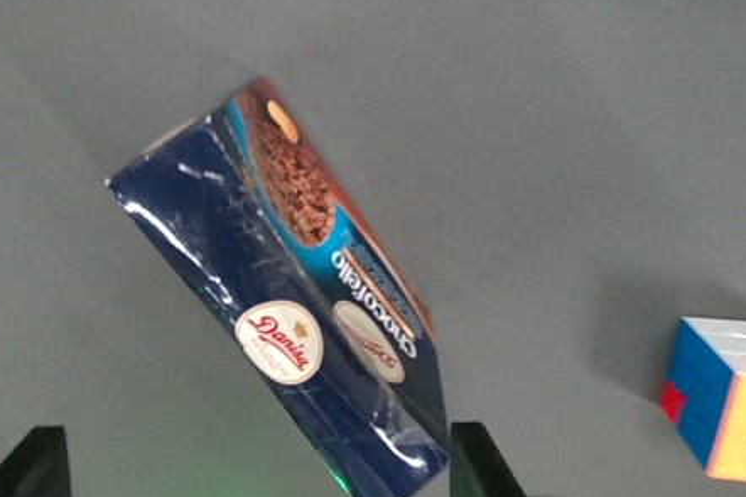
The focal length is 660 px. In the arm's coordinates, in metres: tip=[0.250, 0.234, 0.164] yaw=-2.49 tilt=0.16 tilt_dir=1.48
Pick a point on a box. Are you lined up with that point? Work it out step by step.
Box: pixel (289, 291)
Spot straight below the gripper: (271, 364)
Offset right in the image ≈ 0.005 m
Offset up in the image ≈ 0.021 m
Image right, in the arm's axes = (cos(yaw), sin(yaw)) = (cos(-2.49), sin(-2.49)) = (-0.795, -0.606)
Image up, in the arm's axes = (-sin(yaw), cos(yaw)) = (0.606, -0.795)
Move = offset right * image right + offset up * image up = 0.005 * (-0.795, -0.606) + 0.021 * (0.606, -0.795) = (0.009, -0.020) m
Goal = tip + move = (0.250, 0.234) + (0.009, -0.020) = (0.259, 0.214) m
Length of the move = sqrt(0.009^2 + (-0.020)^2) = 0.022 m
Lined up (within 0.02 m)? 0.022 >= 0.02, so no
